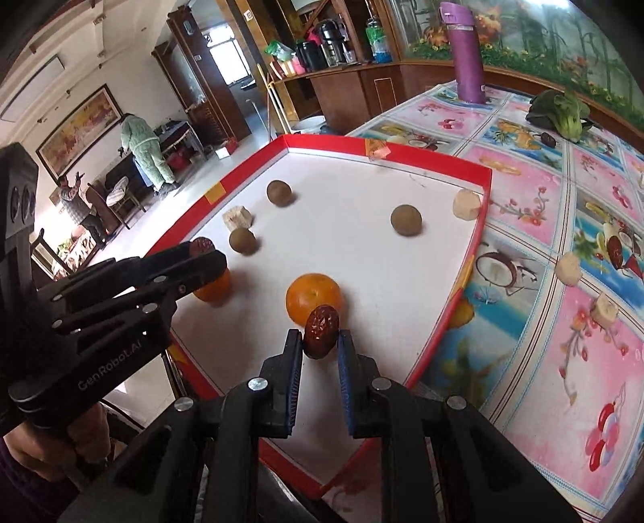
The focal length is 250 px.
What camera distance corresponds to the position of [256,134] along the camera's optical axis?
3.12 meters

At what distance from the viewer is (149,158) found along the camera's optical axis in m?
2.32

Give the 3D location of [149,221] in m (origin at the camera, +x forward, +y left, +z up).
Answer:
(2.507, 2.095, 0.622)

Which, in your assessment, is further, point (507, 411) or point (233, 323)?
point (233, 323)

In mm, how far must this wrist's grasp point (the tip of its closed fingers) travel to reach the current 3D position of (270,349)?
40

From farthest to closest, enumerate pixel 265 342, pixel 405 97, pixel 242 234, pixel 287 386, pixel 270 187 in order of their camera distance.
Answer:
1. pixel 405 97
2. pixel 270 187
3. pixel 242 234
4. pixel 265 342
5. pixel 287 386

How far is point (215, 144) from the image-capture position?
3441 millimetres

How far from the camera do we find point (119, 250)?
7.907 ft

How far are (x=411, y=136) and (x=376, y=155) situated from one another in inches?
4.23

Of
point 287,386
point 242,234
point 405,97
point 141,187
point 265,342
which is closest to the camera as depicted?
point 287,386

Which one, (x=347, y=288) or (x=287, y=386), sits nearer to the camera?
(x=287, y=386)

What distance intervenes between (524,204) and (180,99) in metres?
5.28

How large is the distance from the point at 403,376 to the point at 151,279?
144 millimetres

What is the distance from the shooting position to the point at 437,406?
68mm

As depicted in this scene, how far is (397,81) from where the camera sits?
1.06 metres

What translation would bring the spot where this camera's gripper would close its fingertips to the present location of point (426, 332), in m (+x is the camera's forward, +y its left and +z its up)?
(0.002, -0.061, 0.002)

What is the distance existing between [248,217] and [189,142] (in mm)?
4069

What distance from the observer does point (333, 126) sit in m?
1.57

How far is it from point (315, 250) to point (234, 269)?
7.1 cm

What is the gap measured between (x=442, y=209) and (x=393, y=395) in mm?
168

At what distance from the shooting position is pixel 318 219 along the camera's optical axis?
21.1 centimetres

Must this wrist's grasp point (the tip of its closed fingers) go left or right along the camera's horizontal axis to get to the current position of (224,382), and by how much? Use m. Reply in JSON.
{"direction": "left", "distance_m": 0.063}

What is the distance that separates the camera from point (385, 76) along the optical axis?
1052mm

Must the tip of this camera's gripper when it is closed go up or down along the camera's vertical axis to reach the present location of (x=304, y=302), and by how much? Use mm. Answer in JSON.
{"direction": "up", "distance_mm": 20}

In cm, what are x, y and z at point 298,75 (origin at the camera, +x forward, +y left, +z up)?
(135.2, 15.1, 140.5)

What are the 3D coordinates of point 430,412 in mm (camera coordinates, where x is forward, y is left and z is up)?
(66, -36, -46)

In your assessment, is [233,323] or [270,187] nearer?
[233,323]
